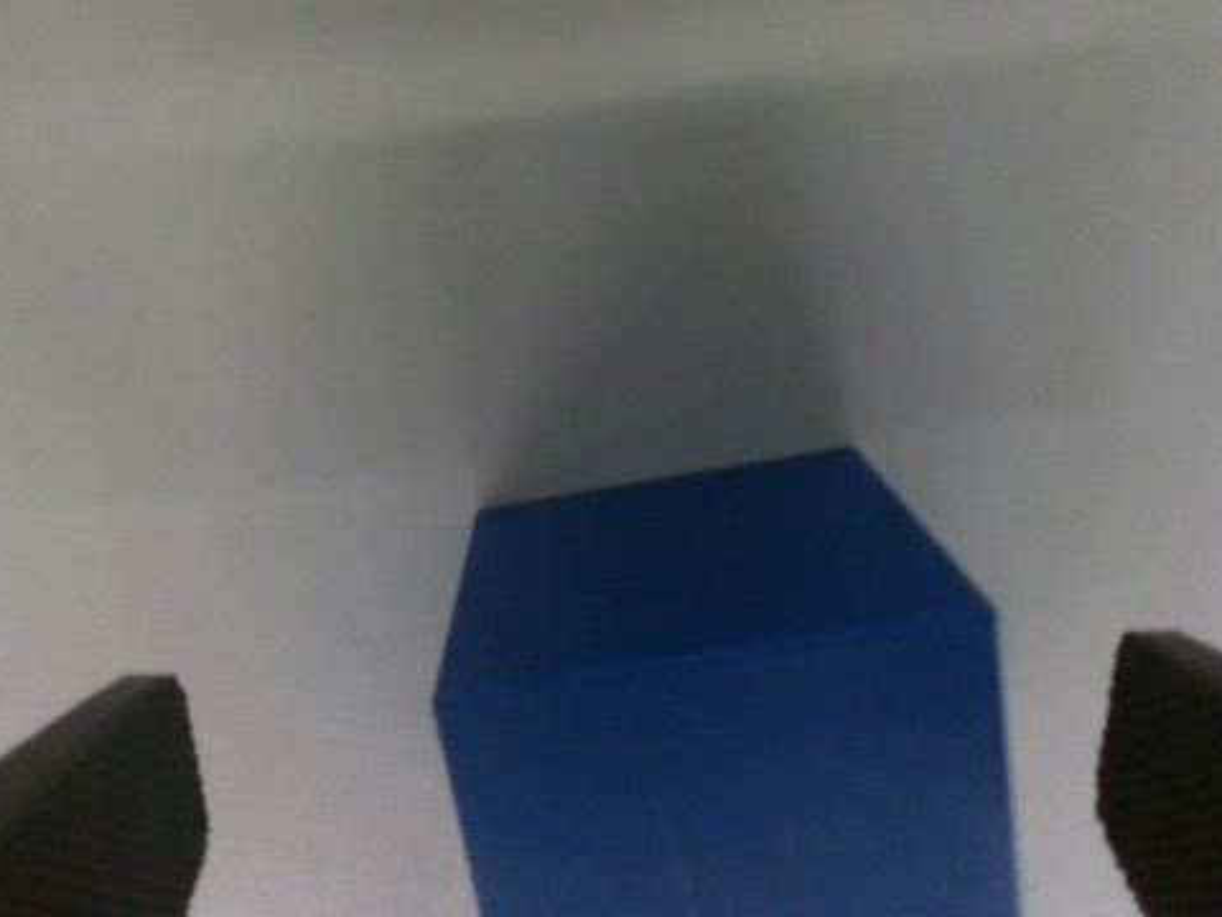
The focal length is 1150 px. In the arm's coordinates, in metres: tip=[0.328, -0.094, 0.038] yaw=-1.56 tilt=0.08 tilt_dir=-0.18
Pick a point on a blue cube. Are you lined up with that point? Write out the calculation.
Blue cube: pixel (721, 709)
Spot straight below the gripper: (649, 741)
Error right in the image: about 0.006 m
Error up in the image: about 0.013 m
Image right, in the arm's axes = (cos(yaw), sin(yaw)) = (cos(-1.56), sin(-1.56)) = (0.011, -1.000)
Image up, in the arm's axes = (-sin(yaw), cos(yaw)) = (1.000, 0.011)
Move = error right * image right + error up * image up = 0.006 * (0.011, -1.000) + 0.013 * (1.000, 0.011) = (0.013, -0.006) m
New position = tip + move = (0.328, -0.094) + (0.013, -0.006) = (0.341, -0.100) m
Length of the move = sqrt(0.013^2 + (-0.006)^2) = 0.014 m
Lined up (within 0.02 m)? 0.014 < 0.02, so yes
